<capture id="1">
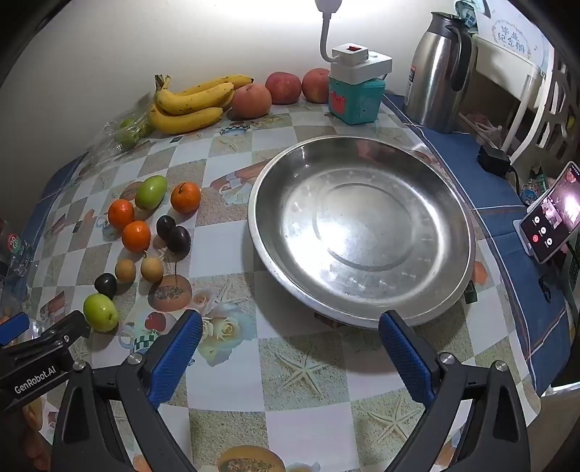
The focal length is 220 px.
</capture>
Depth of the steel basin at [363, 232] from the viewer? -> around 21.9 centimetres
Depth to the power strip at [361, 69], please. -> around 22.8 centimetres
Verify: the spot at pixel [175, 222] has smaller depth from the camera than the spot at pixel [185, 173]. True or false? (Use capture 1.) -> true
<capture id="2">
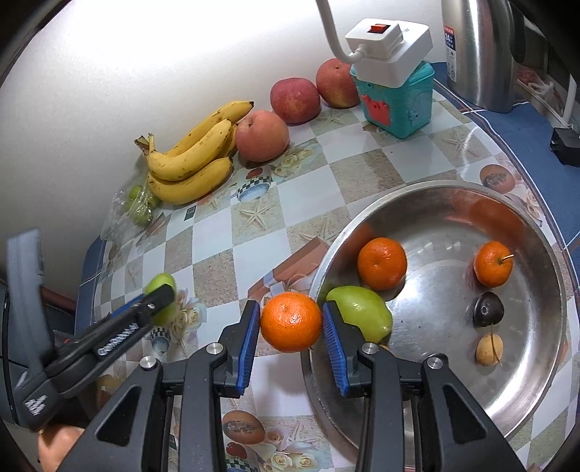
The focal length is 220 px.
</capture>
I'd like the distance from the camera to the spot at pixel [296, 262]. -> around 21.5 centimetres
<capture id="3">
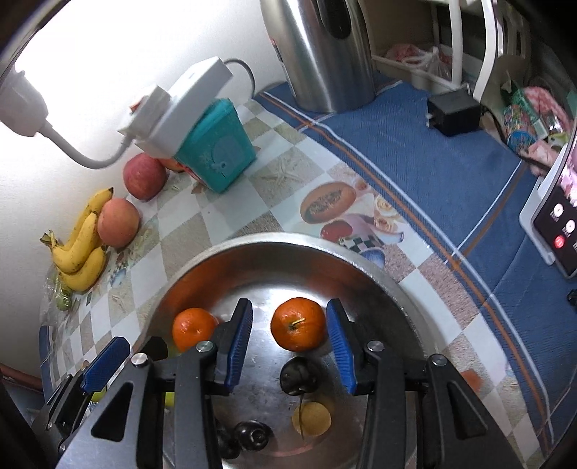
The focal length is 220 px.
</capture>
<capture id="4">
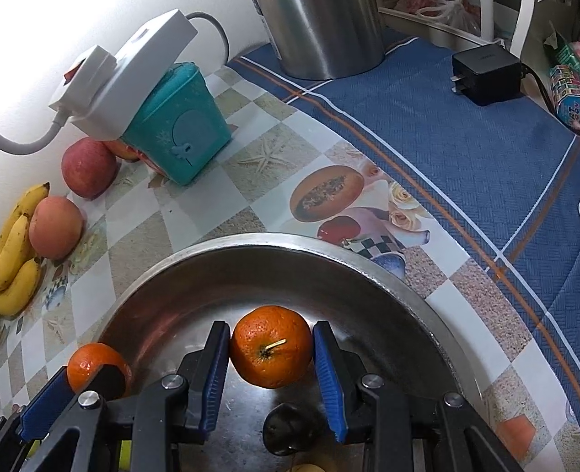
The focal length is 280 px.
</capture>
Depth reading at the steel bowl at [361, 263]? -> around 12.2 centimetres
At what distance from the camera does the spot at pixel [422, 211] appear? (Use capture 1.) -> around 22.8 centimetres
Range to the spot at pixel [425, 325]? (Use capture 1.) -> around 16.6 centimetres
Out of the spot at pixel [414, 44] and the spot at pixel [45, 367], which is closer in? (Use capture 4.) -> the spot at pixel [45, 367]
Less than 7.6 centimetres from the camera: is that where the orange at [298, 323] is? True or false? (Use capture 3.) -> false
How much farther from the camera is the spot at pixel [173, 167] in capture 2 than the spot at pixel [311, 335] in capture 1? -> 11.2 centimetres
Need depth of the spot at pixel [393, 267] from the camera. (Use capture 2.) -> around 14.8 centimetres
